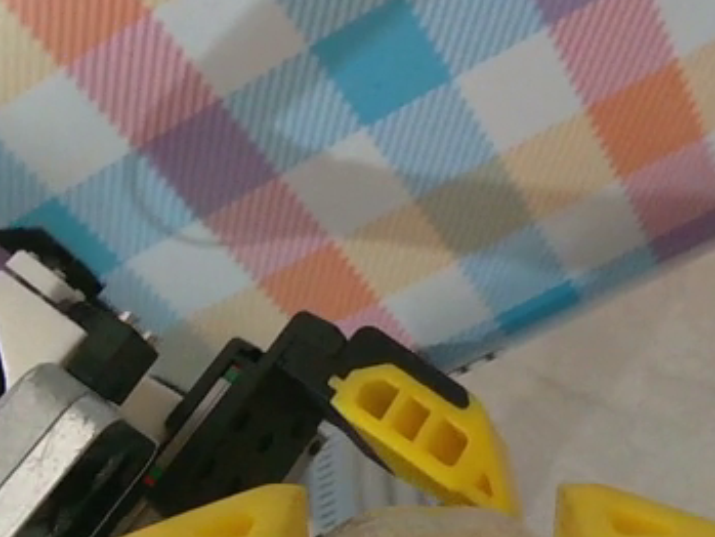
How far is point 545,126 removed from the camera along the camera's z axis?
70.0 centimetres

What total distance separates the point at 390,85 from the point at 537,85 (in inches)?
5.00

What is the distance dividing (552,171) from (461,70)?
0.136 metres

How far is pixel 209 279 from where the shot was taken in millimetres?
782

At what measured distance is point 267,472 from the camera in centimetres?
25.1

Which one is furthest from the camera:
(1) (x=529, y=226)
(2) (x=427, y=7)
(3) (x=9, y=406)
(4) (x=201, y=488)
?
(1) (x=529, y=226)

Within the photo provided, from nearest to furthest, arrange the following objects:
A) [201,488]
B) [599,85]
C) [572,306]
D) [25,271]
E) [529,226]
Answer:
[25,271]
[201,488]
[599,85]
[529,226]
[572,306]

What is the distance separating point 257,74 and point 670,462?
1.462 feet

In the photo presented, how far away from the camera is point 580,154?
2.360ft

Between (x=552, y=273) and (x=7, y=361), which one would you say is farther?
(x=552, y=273)

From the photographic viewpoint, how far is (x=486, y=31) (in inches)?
25.29

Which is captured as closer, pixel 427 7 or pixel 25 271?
pixel 25 271

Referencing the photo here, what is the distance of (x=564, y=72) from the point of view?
66.8 cm

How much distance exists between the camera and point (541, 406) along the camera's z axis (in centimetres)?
70.6

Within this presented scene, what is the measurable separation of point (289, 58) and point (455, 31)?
0.447 ft

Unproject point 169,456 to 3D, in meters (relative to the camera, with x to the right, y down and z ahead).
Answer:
(-0.053, 0.053, 0.237)

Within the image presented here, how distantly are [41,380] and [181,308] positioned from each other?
0.627m

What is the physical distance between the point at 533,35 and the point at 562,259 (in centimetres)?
24.2

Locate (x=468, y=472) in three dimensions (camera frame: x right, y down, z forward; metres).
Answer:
(0.030, 0.055, 0.219)

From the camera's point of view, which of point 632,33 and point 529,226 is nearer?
point 632,33

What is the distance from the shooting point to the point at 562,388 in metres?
0.708

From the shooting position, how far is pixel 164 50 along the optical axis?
64.1cm

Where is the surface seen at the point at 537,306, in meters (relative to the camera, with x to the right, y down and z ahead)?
(0.189, 0.039, 0.832)
